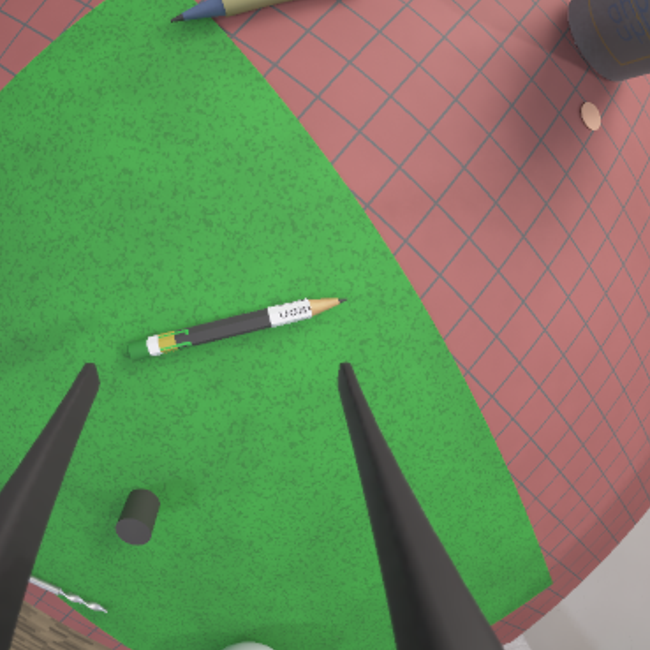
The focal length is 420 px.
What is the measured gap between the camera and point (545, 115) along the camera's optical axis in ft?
0.70

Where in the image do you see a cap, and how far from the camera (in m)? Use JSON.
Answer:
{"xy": [138, 517], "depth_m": 0.196}

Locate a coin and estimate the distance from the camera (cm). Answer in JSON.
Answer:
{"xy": [590, 117], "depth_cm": 21.6}

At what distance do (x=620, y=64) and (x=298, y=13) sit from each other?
20.2 cm

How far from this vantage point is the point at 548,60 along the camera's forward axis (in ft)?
0.67

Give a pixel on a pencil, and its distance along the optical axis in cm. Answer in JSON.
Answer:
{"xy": [229, 326], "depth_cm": 19.8}

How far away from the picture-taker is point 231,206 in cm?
19.4

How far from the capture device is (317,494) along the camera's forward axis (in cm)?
24.1

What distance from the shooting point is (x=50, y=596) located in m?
0.23

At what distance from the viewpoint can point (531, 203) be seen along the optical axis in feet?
0.73

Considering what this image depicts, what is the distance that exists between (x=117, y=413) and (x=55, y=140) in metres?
0.15

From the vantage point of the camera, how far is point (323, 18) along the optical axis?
0.18 m

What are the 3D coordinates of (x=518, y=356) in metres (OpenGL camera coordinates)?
(0.123, -0.019, -0.245)

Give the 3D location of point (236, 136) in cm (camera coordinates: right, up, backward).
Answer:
(-4.0, 9.2, -18.6)

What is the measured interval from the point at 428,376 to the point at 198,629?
264 millimetres

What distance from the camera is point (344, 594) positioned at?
27.0 centimetres
